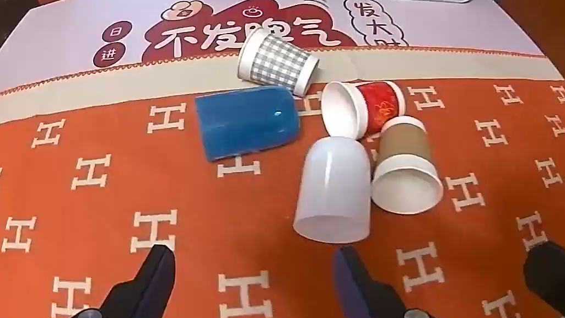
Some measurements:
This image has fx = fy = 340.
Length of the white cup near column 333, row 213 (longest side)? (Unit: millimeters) 103
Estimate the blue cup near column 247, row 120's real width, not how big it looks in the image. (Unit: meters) 0.067
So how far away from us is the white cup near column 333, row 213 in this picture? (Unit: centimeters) 28.1
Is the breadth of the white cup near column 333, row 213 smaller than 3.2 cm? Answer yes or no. No.
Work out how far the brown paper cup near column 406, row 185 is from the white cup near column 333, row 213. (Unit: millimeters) 98
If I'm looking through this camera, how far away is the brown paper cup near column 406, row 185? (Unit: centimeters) 32.1
